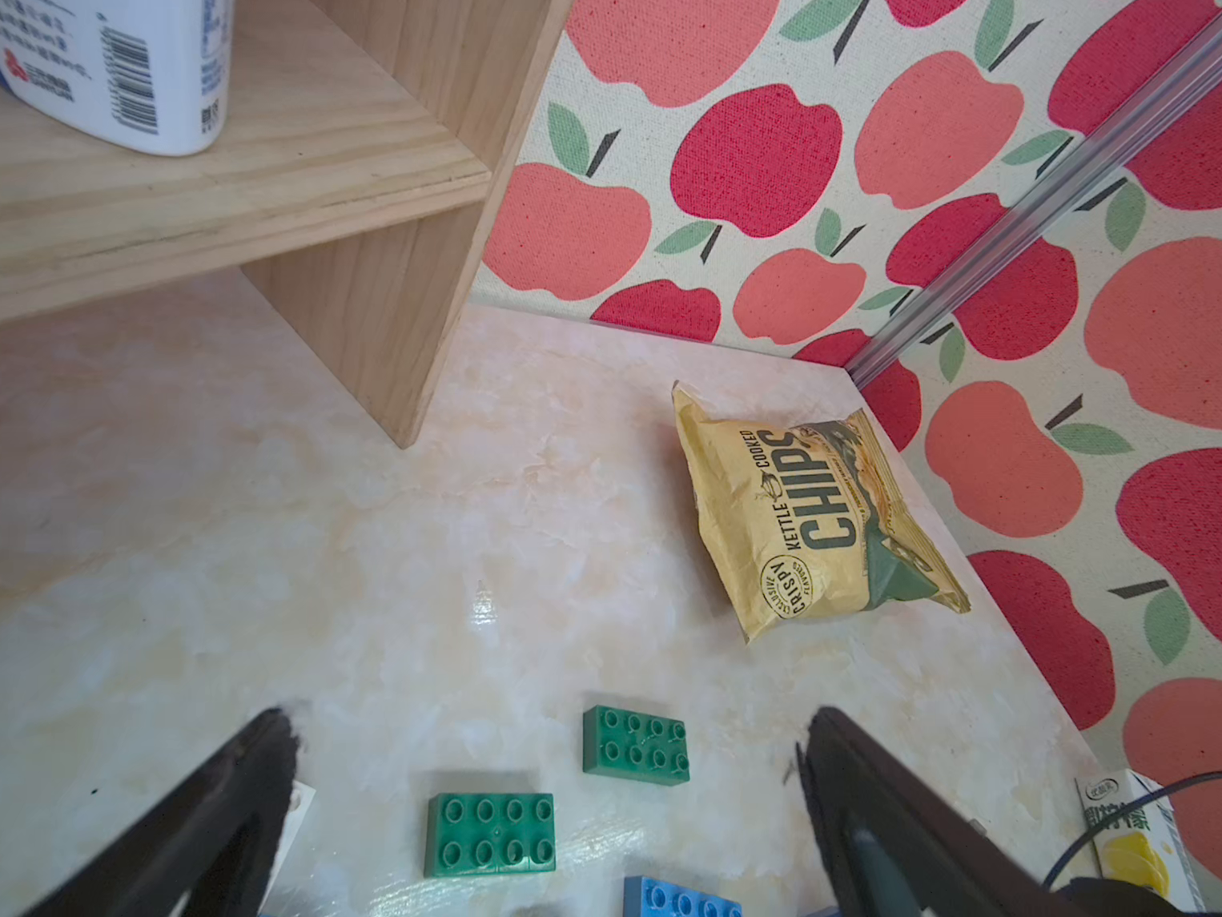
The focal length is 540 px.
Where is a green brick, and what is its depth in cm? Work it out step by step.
Pixel: (636, 746)
Edge pixels: (584, 737), (687, 753)
Apparent span = sqrt((687 - 584)^2 + (753 - 737)^2) = 104 px
Actual span ≈ 6.7 cm
Distance from the camera = focal length * actual span / apparent span = 540 * 6.7 / 104 = 34.8 cm
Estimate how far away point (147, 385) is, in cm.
35.3
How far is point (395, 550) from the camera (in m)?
0.357
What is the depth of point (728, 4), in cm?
42.2
